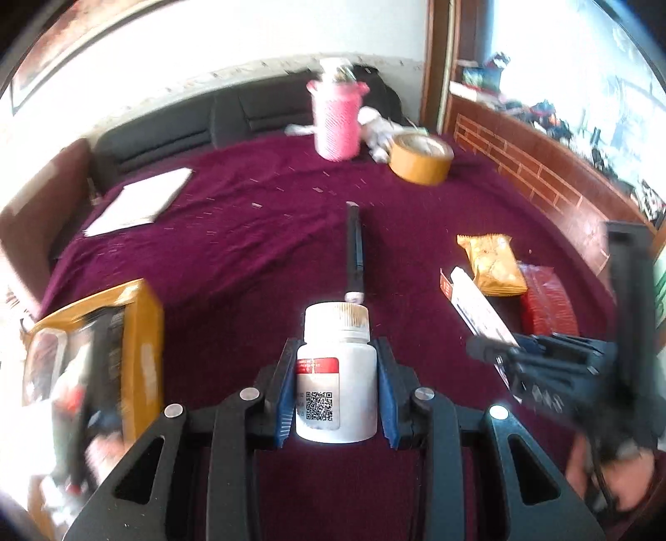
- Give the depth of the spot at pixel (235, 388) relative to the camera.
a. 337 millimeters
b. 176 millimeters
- b.
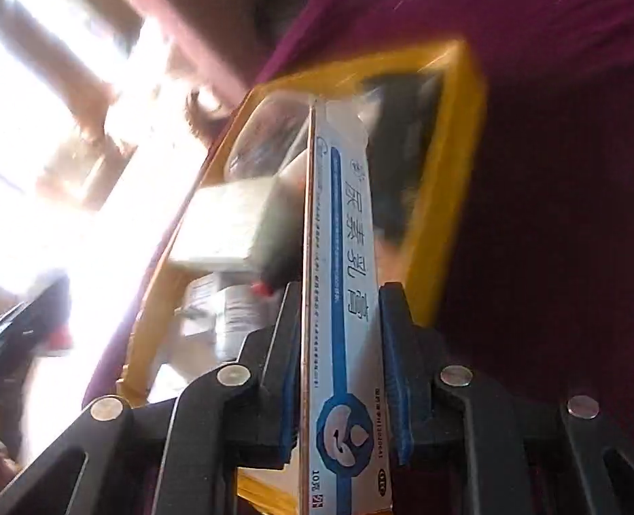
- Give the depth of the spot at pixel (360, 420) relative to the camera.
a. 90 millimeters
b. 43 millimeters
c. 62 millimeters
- a.
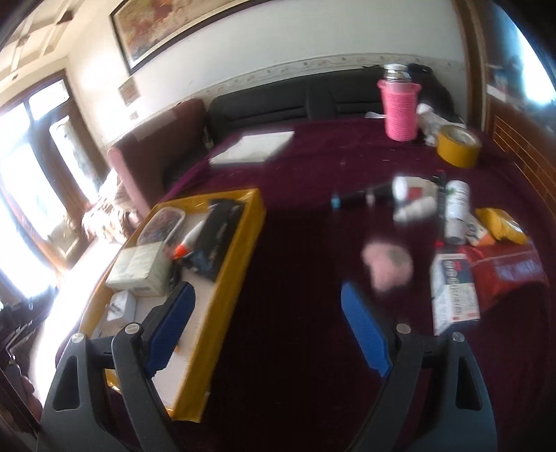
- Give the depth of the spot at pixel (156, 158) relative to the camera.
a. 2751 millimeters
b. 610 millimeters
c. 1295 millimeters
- c.
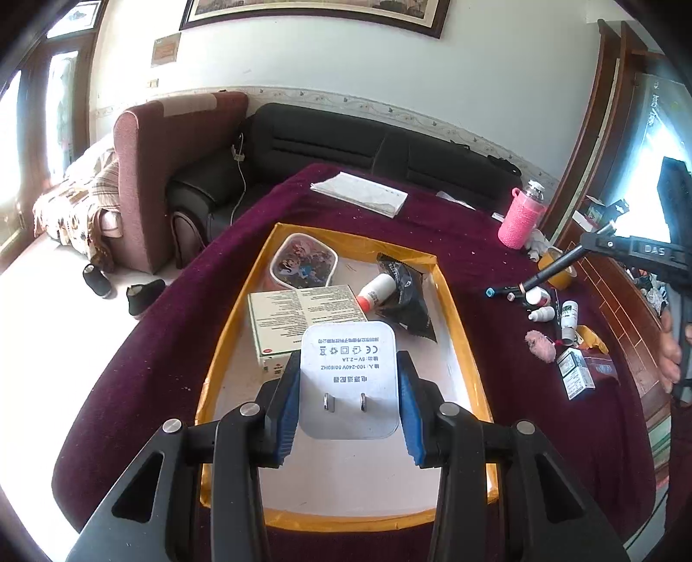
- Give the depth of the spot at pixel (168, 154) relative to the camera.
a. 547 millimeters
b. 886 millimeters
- b.
